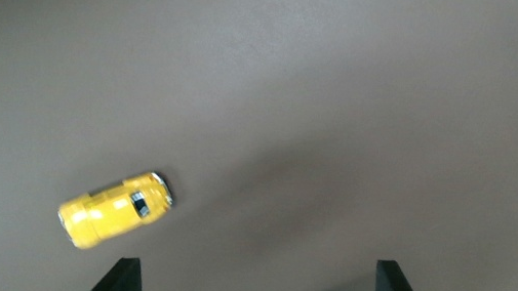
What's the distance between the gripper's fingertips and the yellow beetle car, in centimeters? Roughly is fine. 27 centimetres in a straight line.
